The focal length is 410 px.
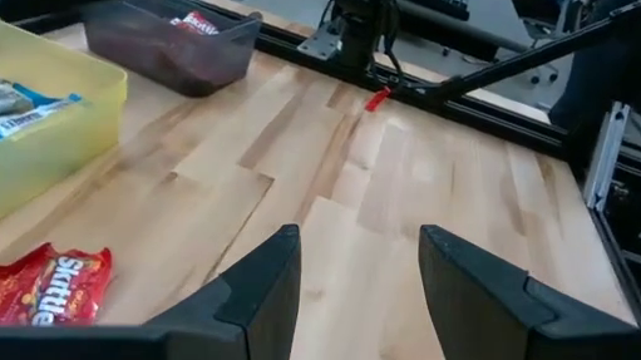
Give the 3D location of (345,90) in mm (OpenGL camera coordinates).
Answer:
(37, 132, -600)

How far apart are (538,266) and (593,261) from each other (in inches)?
3.13

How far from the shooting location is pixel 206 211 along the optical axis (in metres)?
0.345

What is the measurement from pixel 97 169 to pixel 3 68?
0.519 ft

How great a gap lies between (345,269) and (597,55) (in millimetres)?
475

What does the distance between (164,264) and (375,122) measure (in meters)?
0.340

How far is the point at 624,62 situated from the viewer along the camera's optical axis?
0.511m

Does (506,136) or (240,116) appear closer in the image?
(240,116)

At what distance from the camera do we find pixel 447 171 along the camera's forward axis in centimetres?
49.4

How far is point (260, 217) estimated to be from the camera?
356 millimetres

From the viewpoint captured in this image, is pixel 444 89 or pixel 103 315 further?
pixel 444 89

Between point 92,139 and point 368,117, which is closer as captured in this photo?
point 92,139

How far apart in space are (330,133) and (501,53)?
58.6 centimetres

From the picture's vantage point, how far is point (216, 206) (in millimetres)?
353

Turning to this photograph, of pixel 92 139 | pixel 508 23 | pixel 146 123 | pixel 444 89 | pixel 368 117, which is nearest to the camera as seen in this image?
pixel 92 139

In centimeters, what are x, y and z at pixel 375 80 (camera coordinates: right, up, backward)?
(8.4, 15.1, -61.4)

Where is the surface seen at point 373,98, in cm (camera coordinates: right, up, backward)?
(7.8, 12.0, -59.5)

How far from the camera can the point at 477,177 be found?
0.501 metres

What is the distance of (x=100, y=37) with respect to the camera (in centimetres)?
48.0

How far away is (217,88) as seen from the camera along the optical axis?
50.1cm

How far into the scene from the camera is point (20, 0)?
260 mm

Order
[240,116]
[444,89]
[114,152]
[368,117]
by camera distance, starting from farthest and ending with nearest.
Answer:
1. [444,89]
2. [368,117]
3. [240,116]
4. [114,152]

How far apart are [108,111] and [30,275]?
15.2 cm
